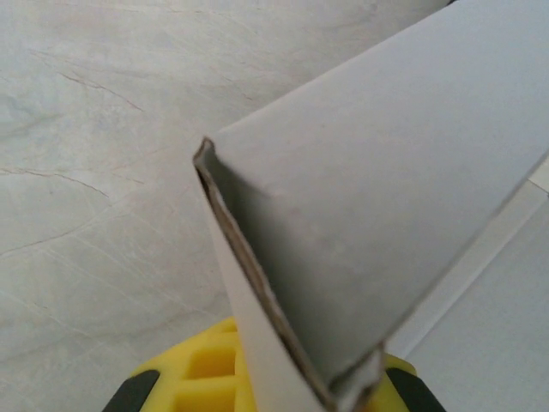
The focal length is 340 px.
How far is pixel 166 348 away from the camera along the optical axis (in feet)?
0.445

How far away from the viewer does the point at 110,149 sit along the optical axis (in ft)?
0.566

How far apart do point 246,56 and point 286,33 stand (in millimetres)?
38

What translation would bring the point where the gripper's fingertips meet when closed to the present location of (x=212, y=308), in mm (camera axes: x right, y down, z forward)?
(-26, 9, 53)

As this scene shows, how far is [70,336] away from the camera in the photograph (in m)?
0.133

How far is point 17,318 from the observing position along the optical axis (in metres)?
0.132

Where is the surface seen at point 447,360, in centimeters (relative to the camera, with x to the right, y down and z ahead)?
(8.0, 6.9, 15.0)

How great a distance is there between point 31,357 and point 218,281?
0.250 ft

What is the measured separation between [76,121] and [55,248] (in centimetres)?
7.1

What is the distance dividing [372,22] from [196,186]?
19.3 centimetres

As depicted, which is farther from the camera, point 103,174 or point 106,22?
point 106,22

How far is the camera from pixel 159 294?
0.145 meters

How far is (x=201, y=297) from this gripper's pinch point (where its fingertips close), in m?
0.062

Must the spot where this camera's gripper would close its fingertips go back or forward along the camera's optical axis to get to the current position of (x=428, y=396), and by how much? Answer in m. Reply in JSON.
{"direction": "back", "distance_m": 0.037}

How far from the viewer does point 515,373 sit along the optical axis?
0.152 m

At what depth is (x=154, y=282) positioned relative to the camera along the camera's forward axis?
146 millimetres

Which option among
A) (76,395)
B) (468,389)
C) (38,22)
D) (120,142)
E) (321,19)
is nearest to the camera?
(76,395)

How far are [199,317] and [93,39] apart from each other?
180 millimetres

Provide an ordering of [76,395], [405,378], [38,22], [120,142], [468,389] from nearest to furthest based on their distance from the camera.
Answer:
[405,378], [76,395], [468,389], [120,142], [38,22]

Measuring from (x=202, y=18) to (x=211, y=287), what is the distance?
0.183 metres

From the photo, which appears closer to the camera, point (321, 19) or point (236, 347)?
point (236, 347)

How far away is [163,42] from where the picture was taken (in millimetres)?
212

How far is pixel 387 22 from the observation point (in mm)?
257

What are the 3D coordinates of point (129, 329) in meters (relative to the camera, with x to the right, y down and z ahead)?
(-0.057, 0.050, 0.137)

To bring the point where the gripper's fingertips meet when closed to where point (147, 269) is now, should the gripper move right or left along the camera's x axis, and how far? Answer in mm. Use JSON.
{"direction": "left", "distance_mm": 55}

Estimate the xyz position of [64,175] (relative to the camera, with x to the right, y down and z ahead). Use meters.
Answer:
(-0.100, -0.015, 0.162)
